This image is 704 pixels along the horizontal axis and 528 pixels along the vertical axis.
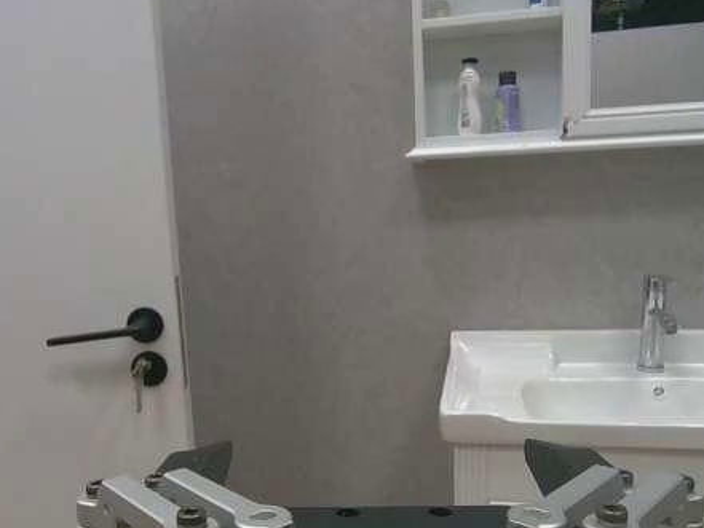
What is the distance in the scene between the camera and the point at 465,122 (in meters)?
1.24

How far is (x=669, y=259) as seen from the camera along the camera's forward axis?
127.5cm

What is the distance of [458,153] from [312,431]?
71.5 centimetres

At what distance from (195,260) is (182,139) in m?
0.28

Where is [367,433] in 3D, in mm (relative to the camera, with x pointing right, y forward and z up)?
(37, 1429, -392)

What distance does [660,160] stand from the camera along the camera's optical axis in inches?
49.30

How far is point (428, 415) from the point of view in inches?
55.13

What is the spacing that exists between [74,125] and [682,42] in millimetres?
1052

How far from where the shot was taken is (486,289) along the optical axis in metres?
1.35

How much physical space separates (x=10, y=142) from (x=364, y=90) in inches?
28.69

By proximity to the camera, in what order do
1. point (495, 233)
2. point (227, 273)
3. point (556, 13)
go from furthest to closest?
1. point (227, 273)
2. point (495, 233)
3. point (556, 13)

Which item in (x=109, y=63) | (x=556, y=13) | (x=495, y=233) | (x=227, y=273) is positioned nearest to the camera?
(x=109, y=63)

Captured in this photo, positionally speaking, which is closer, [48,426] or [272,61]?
[48,426]

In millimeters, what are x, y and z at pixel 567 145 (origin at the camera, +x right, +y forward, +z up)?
(400, 1180, 218)

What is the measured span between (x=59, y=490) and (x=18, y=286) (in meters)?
0.31

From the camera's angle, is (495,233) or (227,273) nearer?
(495,233)

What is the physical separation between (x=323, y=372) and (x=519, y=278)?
486 millimetres

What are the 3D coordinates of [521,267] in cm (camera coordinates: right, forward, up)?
(35.8, 133.2, -0.8)

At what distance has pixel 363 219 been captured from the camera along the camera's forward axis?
1385 mm

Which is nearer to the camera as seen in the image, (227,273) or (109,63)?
(109,63)

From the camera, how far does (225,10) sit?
1.40 m

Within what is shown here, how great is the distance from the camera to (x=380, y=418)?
142.0 cm

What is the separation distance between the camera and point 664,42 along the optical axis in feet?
3.85
